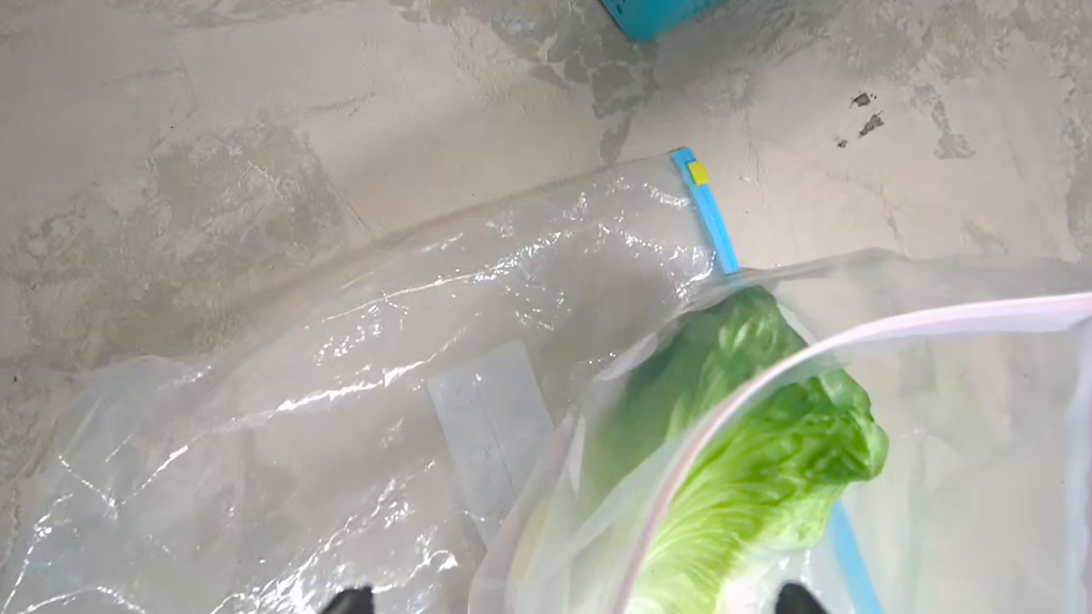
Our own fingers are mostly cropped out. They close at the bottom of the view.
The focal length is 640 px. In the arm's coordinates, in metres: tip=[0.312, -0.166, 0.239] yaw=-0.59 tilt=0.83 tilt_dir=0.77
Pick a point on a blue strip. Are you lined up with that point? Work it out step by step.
Blue strip: pixel (848, 538)
Going straight down, the gripper lands at: (473, 530)
Error right in the image ≈ 0.199 m
Error up in the image ≈ -0.008 m
Image right, in the arm's axes = (cos(yaw), sin(yaw)) = (cos(-0.59), sin(-0.59)) = (0.831, -0.556)
Image up, in the arm's axes = (-sin(yaw), cos(yaw)) = (0.556, 0.831)
Move = error right × image right + error up × image up = 0.199 × (0.831, -0.556) + (-0.008) × (0.556, 0.831) = (0.161, -0.117) m
Target = tip + move = (0.312, -0.166) + (0.161, -0.117) = (0.473, -0.283) m
Distance to move = √(0.161² + (-0.117)²) = 0.199 m
Lined up (within 0.02 m)? 0.199 ≥ 0.02, so no
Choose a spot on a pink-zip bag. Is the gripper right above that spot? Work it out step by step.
Pink-zip bag: pixel (962, 562)
Going straight down, the gripper lands at: (473, 530)
Error right in the image ≈ 0.270 m
Error up in the image ≈ -0.021 m
Image right, in the arm's axes = (cos(yaw), sin(yaw)) = (cos(-0.59), sin(-0.59)) = (0.831, -0.556)
Image up, in the arm's axes = (-sin(yaw), cos(yaw)) = (0.556, 0.831)
Move = error right × image right + error up × image up = 0.270 × (0.831, -0.556) + (-0.021) × (0.556, 0.831) = (0.213, -0.168) m
Target = tip + move = (0.312, -0.166) + (0.213, -0.168) = (0.525, -0.334) m
Distance to move = √(0.213² + (-0.168)²) = 0.271 m
Lined up (within 0.02 m)? 0.271 ≥ 0.02, so no
